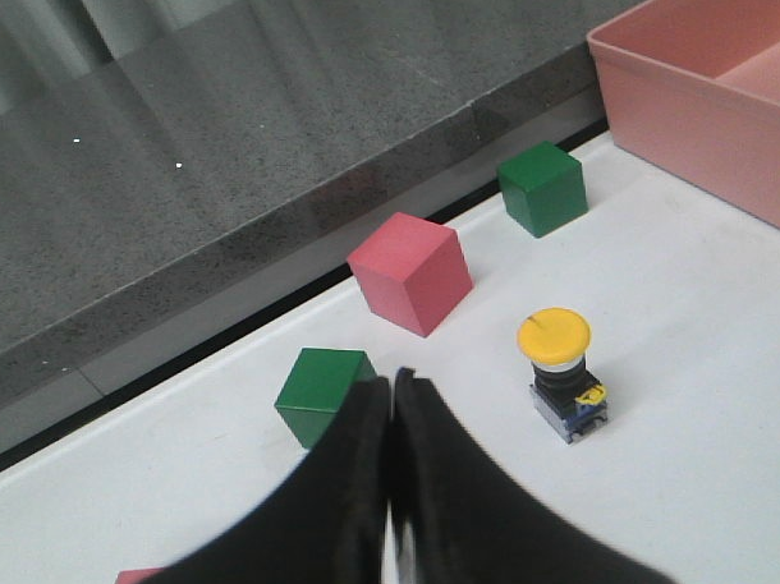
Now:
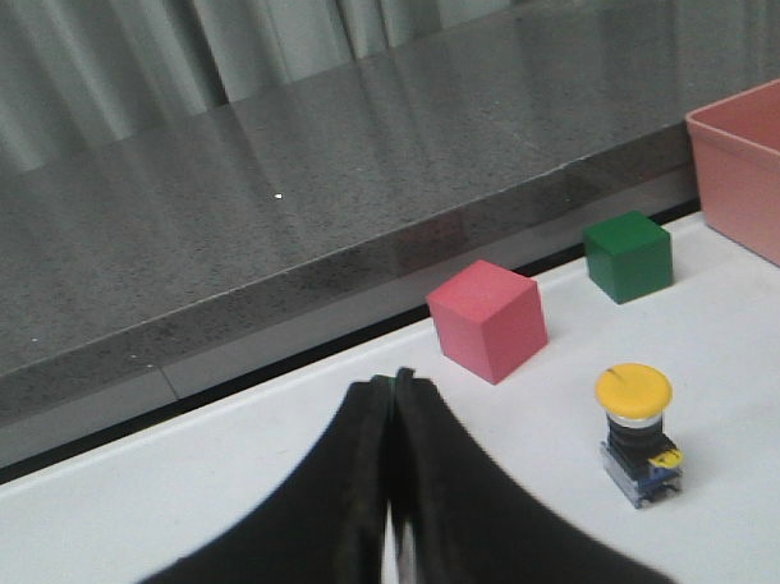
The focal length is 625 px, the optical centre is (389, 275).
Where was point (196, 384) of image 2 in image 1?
[120, 377]
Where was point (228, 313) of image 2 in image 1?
[140, 303]
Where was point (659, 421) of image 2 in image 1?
[581, 361]
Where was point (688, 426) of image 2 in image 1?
[611, 354]
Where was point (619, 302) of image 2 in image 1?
[537, 235]
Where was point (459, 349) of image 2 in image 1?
[386, 306]
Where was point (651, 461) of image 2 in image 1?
[577, 400]
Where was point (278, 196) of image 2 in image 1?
[178, 165]
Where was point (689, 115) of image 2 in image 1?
[590, 35]
